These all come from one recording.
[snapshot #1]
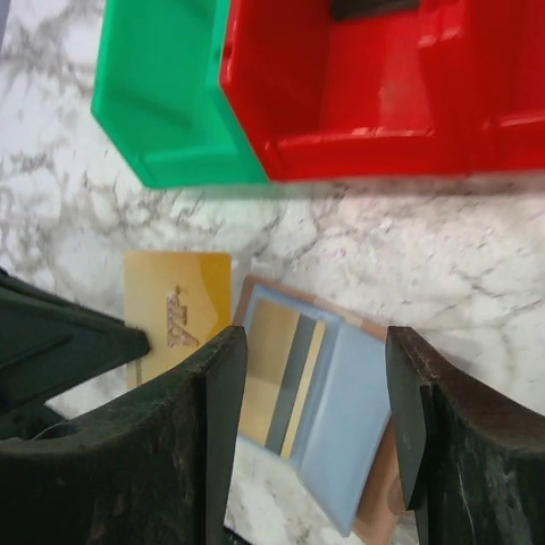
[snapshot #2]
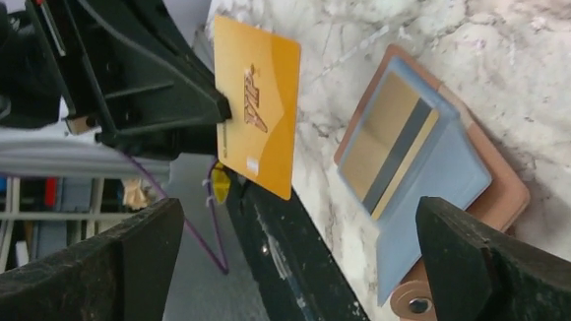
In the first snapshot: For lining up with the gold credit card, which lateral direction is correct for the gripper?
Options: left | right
left
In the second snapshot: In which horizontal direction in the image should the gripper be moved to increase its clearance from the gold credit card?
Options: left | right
left
